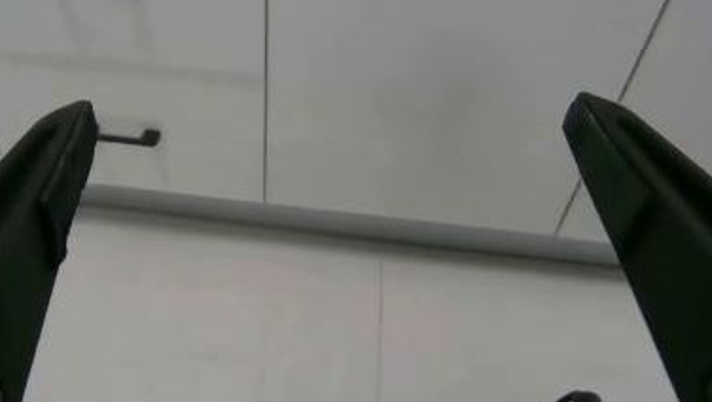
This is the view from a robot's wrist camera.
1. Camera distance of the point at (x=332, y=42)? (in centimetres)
65.5 centimetres
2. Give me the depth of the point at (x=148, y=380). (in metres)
0.757 metres
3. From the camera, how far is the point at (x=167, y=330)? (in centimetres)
80.1 centimetres
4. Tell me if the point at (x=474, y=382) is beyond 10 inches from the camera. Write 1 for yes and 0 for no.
1
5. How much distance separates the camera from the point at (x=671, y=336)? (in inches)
4.1 inches
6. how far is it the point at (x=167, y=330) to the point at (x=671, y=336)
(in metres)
0.770 metres
